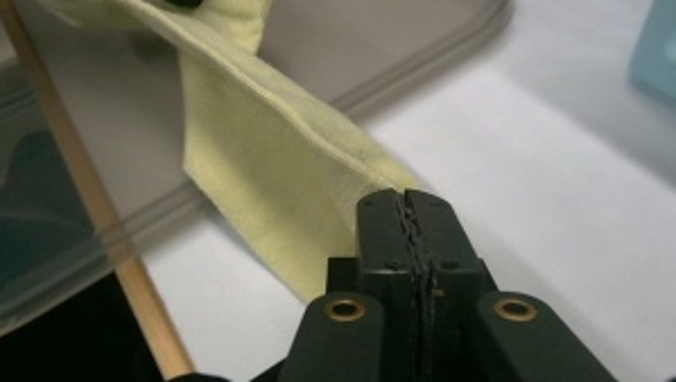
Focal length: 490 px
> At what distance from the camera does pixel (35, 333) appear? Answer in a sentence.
In this image, the depth of pixel (35, 333) is roughly 5.1 inches.
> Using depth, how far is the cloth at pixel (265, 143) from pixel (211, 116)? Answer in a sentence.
The vector from the cloth at pixel (265, 143) to pixel (211, 116) has a length of 0.9 inches.
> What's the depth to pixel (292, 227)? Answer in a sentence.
The z-distance from the camera to pixel (292, 227) is 4.5 inches.
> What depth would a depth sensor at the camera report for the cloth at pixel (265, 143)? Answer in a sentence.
The cloth at pixel (265, 143) sits 4.6 inches from the camera.
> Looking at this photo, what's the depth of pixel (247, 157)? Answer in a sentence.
Pixel (247, 157) is at a depth of 4.8 inches.
